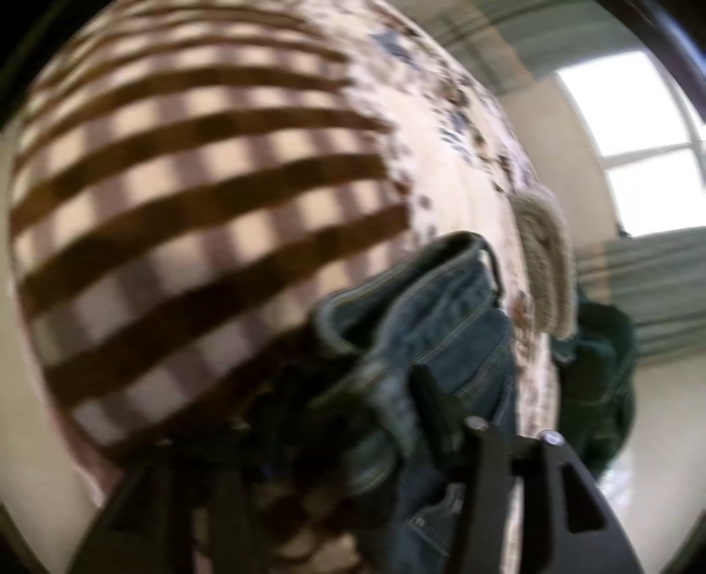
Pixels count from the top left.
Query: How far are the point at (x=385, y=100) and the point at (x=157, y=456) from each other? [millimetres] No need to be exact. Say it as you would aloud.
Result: Two hundred sixty-two millimetres.
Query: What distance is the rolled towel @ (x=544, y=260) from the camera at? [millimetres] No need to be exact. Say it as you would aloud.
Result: Three hundred ninety-six millimetres.
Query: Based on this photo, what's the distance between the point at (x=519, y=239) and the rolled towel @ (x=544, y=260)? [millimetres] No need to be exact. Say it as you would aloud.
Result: Sixty-three millimetres.
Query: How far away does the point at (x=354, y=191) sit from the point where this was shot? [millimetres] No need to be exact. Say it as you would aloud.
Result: One hundred thirty-nine millimetres.
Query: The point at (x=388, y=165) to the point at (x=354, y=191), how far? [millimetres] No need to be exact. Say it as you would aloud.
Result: Forty-eight millimetres.
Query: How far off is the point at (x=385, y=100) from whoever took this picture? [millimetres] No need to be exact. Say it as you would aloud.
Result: One hundred eighty-two millimetres.
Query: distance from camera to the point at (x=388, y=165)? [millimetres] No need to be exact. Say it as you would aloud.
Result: One hundred sixty-six millimetres.
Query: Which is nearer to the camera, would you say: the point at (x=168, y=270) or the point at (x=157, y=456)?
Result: The point at (x=157, y=456).
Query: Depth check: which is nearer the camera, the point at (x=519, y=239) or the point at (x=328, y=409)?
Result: The point at (x=328, y=409).
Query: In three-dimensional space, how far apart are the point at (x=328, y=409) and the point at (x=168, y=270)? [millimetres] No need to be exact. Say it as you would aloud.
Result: Seventy-two millimetres.
